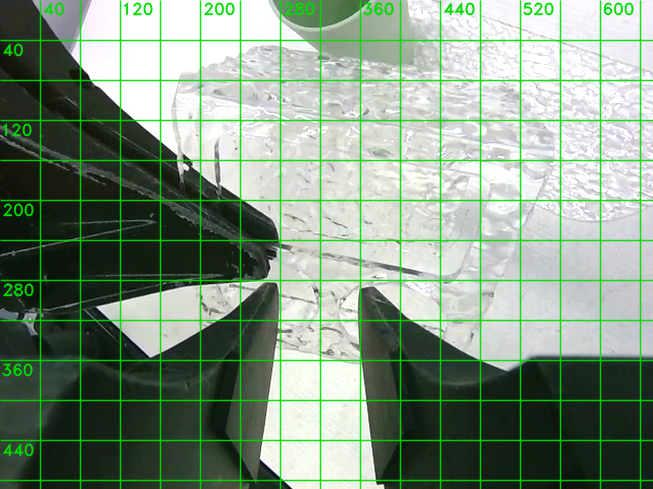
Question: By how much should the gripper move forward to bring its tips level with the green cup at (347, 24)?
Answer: ~17.2 cm

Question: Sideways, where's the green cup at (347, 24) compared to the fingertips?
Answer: 1.7 cm to the right

